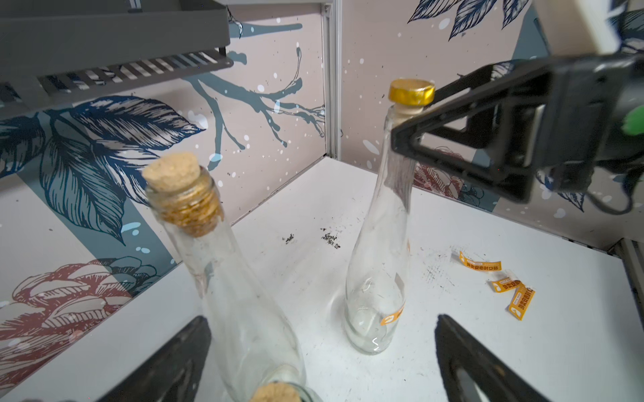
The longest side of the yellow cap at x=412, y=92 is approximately 2.8 cm.
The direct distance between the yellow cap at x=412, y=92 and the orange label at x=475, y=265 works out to 42.0 cm.
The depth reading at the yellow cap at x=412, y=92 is 14.4 cm.
